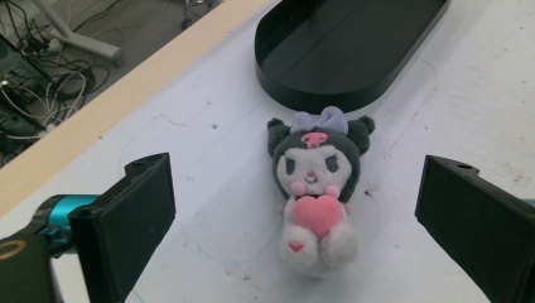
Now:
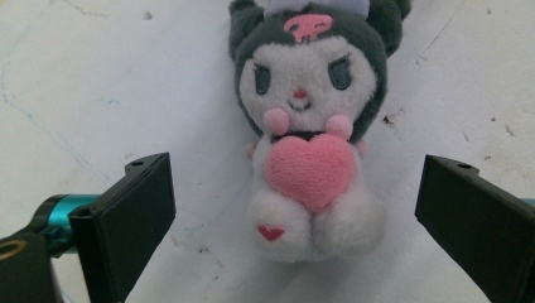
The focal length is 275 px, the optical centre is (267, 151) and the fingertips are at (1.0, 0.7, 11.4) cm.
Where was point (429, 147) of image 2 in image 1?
[396, 210]
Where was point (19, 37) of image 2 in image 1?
[133, 138]
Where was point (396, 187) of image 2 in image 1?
[376, 236]
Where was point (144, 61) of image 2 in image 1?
[210, 154]
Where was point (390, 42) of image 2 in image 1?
[362, 146]
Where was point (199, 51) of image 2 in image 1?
[246, 148]
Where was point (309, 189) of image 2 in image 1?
[316, 222]
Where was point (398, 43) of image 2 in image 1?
[367, 147]
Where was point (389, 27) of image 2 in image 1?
[361, 138]
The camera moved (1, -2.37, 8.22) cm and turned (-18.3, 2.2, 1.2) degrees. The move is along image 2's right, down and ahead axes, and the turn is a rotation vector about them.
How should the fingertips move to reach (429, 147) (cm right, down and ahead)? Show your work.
Match in image 1: (396, 210)
Lens distortion: small
With the camera's turn undone = (396, 210) rotated by (18.3, -2.2, -1.2) degrees = (382, 118)
Parallax in x = 382 - 429 = -47 px
Pixels from centre = 382 - 267 = 115 px
Depth = (focal length · move right - pixels from centre · move ahead) / parallax = (275 · 1 - 115 · 8.22) / (-47) = (275 - 945.3) / (-47) = -670.3 / (-47) = 14.3 cm
Right of the camera = (x - centre x) · depth / focal length = (429 - 267) · 14.3 / 275 = 8.4 cm
Down from the camera = (y - centre y) · depth / focal length = (147 - 151) · 14.3 / 275 = -0.2 cm
From the fingertips = (right, down, depth) - fingertips = (8.4, -0.2, 14.3) - (1.0, 0.7, 11.4) = (7.4, -0.9, 2.9) cm
Between the fingers? no
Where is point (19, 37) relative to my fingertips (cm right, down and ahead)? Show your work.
Match in image 1: (133, 138)
Lens distortion: small
With the camera's turn undone = (133, 138) rotated by (18.3, -2.2, -1.2) degrees = (109, 47)
Parallax in x = 109 - 19 = 90 px
Pixels from centre = 109 - 267 = -158 px
Depth = (focal length · move right - pixels from centre · move ahead) / parallax = (275 · 1 - (-158) · 8.22) / 90 = (275 - (-1298.76)) / 90 = 1573.76 / 90 = 17.5 cm
Right of the camera ≈ -15.9 cm
Down from the camera ≈ -7.4 cm
From the fingertips = (right, down, depth) - fingertips = (-15.9, -7.4, 17.5) - (1.0, 0.7, 11.4) = (-16.9, -8.1, 6.1) cm
Between the fingers? no
